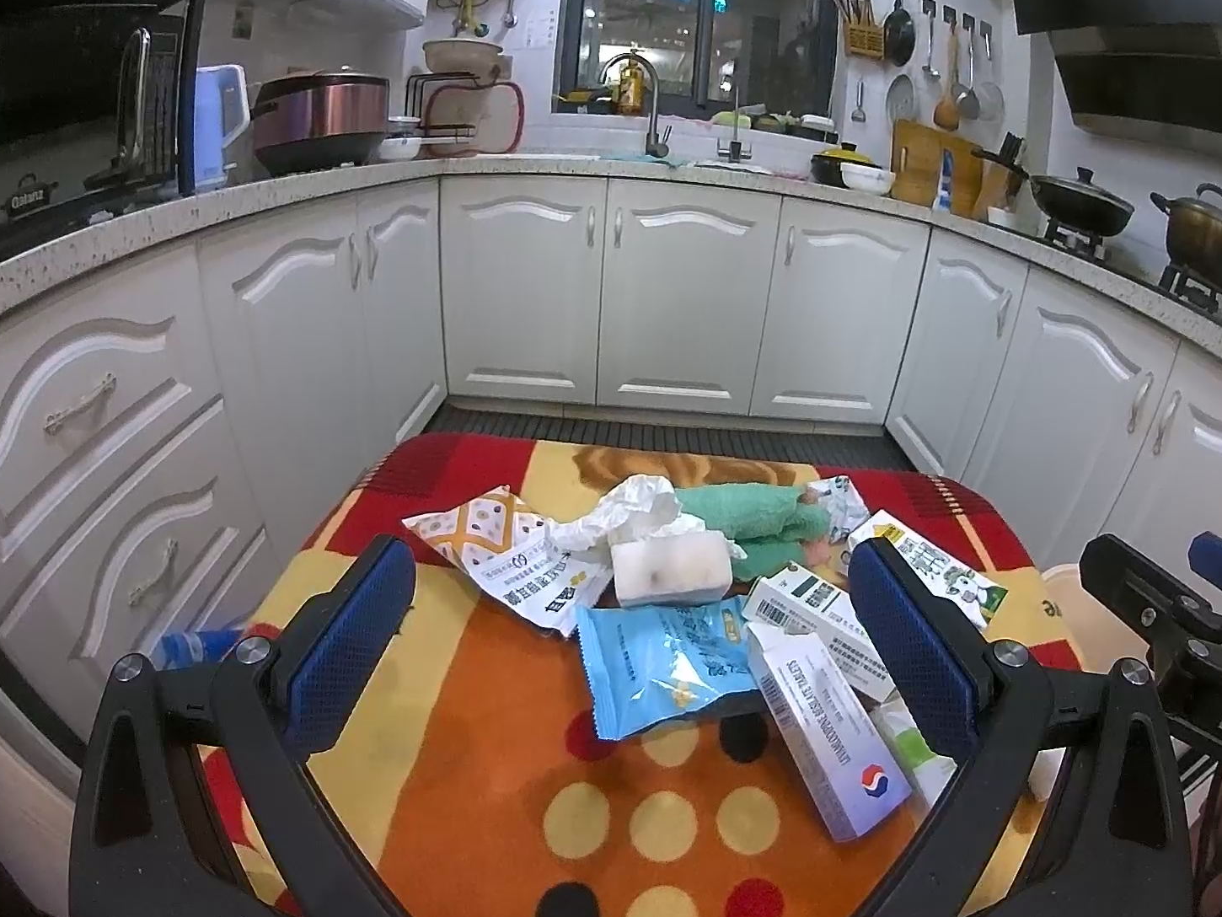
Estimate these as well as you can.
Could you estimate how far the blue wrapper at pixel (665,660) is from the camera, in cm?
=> 21.9
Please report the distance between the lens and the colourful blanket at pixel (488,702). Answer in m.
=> 0.235
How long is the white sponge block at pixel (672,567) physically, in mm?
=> 56
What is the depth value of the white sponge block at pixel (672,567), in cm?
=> 23.6
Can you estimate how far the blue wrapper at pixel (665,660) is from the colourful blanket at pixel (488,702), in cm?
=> 10.1
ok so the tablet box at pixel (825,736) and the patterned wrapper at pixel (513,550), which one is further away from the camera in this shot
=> patterned wrapper
